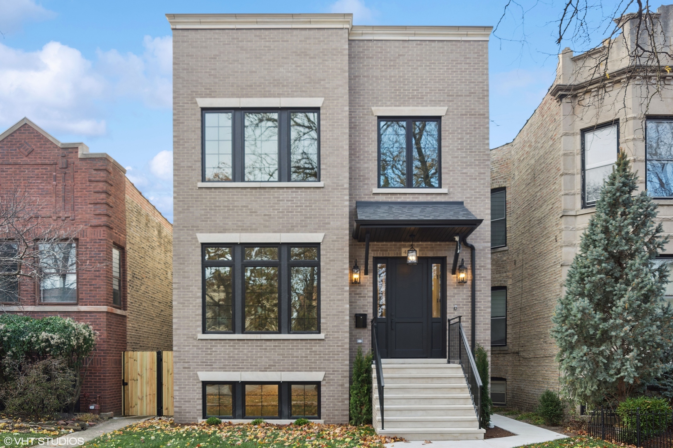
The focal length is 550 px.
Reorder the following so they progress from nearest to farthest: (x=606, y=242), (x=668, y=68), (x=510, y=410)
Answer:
(x=668, y=68) < (x=606, y=242) < (x=510, y=410)

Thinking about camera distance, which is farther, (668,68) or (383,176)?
(383,176)

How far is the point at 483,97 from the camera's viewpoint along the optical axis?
481 inches

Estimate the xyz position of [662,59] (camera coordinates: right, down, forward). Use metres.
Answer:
(6.16, -3.11, 10.47)

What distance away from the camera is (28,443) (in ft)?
29.7

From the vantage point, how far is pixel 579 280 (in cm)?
1018

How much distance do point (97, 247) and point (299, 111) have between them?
5.79 m

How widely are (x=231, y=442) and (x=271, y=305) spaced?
3.11 m

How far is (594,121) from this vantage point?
39.0 feet

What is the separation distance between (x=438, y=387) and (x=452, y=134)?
5.36 m

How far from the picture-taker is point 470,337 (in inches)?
464

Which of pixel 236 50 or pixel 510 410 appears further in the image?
pixel 510 410

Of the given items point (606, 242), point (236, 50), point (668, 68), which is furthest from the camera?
point (236, 50)

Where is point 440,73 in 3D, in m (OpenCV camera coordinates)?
(2.30, -3.34, 12.28)

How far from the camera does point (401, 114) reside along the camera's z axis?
12188 mm

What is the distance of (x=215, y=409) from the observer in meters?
11.4

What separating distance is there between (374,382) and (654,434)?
484 centimetres

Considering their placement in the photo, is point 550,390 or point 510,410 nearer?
point 550,390

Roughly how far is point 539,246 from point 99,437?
1053cm

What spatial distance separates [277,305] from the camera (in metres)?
11.5

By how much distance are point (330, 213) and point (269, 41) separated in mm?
3935

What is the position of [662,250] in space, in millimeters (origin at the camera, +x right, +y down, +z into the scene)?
(5895, 483, 10016)

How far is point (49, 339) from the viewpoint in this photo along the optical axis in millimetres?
11453
